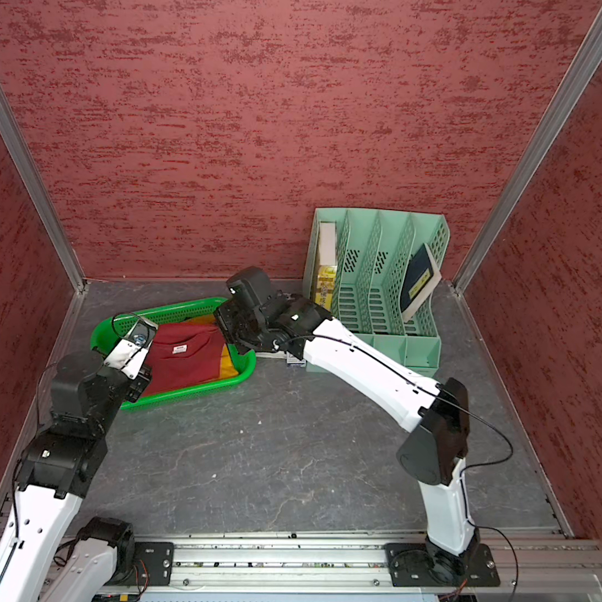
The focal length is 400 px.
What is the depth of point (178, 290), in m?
1.210
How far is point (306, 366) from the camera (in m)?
1.017
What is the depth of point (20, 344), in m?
0.958
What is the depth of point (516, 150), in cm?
94.6
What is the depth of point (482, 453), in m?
0.904
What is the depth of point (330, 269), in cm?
89.2
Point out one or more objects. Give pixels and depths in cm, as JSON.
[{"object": "dark blue book in organizer", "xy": [422, 275], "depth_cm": 104.7}]
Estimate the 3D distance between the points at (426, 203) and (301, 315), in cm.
67.9
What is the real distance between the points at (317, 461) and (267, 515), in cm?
15.7
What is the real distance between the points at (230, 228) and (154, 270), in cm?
29.7
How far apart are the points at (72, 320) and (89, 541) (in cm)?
69.5
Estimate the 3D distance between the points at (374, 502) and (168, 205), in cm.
86.4
